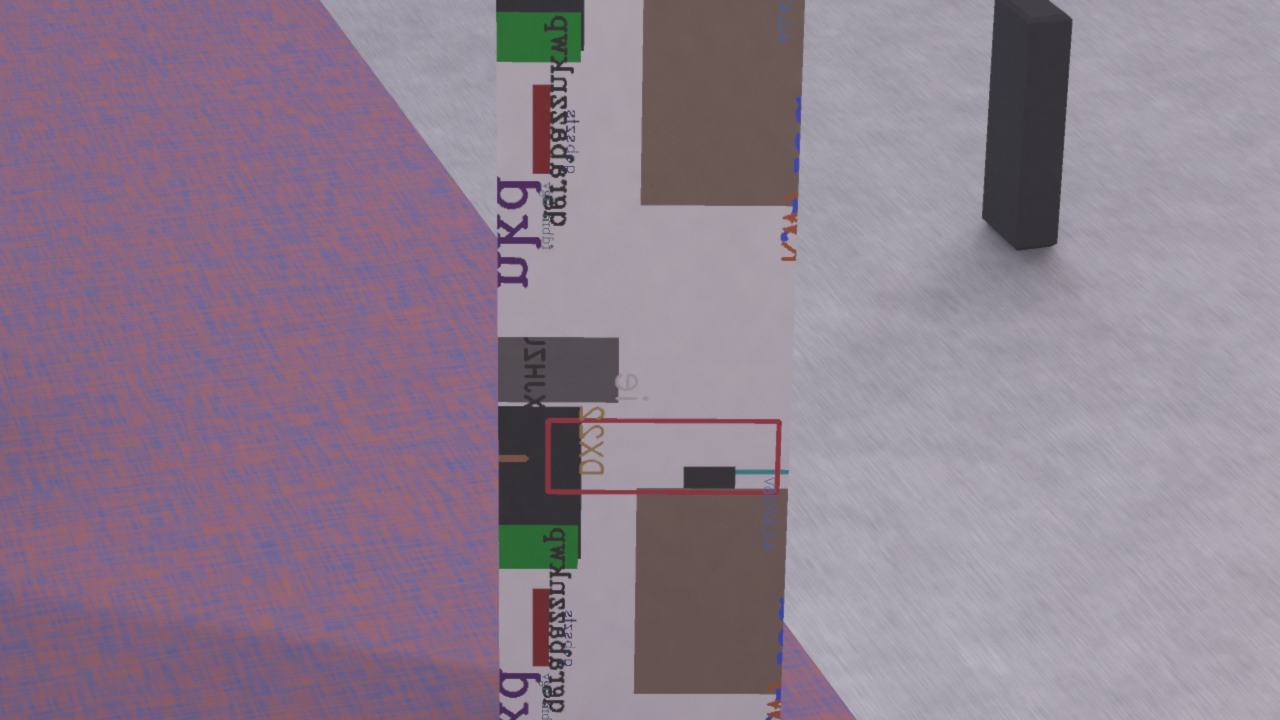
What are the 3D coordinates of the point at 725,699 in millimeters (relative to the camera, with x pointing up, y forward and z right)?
(-66, 684, 17)

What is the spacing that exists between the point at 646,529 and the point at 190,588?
0.31 metres

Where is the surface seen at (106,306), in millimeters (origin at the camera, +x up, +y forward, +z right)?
(17, 1118, -171)

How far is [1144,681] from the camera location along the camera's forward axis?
2358 mm

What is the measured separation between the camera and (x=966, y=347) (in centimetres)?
284.3

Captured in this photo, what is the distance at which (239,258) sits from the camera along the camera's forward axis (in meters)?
1.15

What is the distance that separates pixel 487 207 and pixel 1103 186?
0.56 meters

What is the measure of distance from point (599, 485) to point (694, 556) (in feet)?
0.08

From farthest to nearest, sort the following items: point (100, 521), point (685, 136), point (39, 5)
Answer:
point (39, 5)
point (100, 521)
point (685, 136)

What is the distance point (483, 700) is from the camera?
897mm

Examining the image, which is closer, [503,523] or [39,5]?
[503,523]

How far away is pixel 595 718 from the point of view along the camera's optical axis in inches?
26.97

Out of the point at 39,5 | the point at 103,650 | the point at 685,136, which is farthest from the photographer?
the point at 39,5

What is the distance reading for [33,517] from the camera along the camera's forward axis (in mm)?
986

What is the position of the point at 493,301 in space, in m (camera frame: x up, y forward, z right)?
(0.019, 1.125, -0.047)

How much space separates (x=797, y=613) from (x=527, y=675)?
5.791 feet

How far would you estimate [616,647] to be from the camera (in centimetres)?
67.8

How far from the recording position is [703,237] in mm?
642

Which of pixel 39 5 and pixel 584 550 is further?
pixel 39 5

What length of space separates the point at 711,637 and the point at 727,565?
0.02 m

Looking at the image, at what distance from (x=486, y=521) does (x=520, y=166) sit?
0.36m

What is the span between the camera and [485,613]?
0.94 meters
